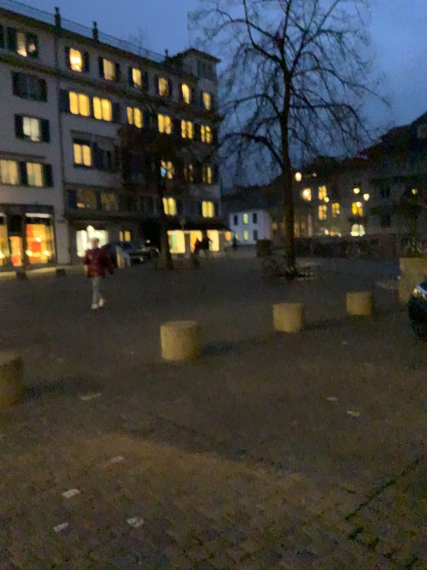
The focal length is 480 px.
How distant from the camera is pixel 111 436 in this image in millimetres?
3490

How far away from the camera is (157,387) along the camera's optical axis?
473 centimetres

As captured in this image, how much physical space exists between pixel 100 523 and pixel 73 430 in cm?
137

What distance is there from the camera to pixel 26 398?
438cm

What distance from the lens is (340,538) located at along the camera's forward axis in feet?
7.32

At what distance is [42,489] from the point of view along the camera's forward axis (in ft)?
8.94

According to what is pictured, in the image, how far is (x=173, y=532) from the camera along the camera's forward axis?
227 centimetres

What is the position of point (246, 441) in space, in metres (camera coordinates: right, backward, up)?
(0.25, -3.41, -1.16)

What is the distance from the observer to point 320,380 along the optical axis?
4.89 metres

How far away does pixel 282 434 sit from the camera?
11.6 ft

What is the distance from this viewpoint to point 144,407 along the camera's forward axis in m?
4.16

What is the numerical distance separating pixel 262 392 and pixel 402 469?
1.81 m

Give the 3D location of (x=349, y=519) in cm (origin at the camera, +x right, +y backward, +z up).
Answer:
(68, -239, -120)

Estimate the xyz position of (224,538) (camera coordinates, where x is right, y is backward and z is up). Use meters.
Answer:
(0.06, -2.22, -1.21)
